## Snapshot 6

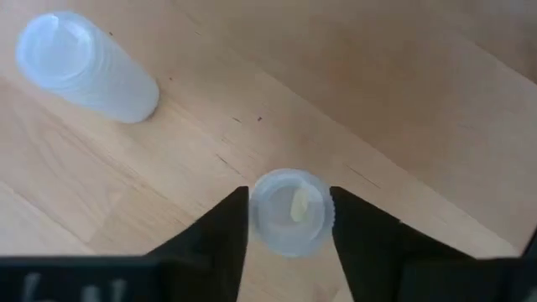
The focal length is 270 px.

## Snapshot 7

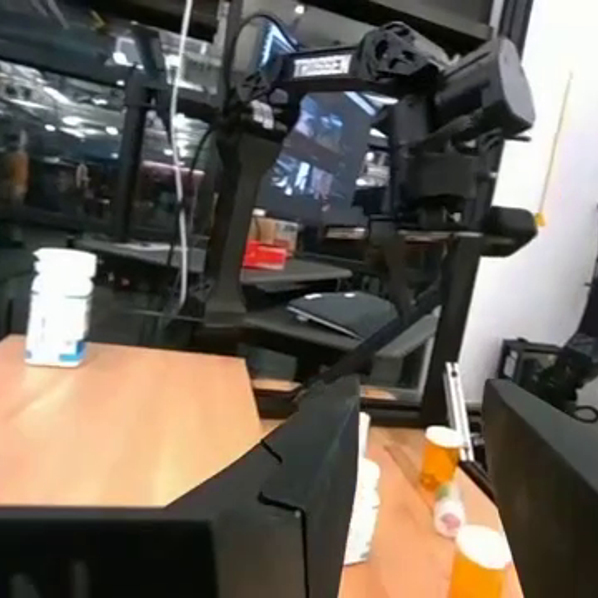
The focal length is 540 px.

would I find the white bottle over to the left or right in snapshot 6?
left
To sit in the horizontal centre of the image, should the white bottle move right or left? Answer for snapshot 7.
right
